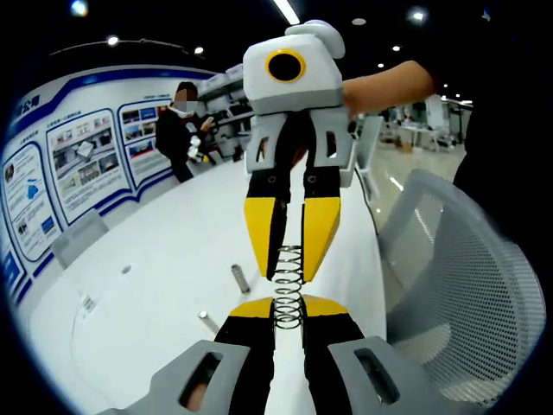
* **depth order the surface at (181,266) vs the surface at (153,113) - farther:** The surface at (153,113)
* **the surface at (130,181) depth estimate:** 1.632 metres
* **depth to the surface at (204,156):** 1.437 metres
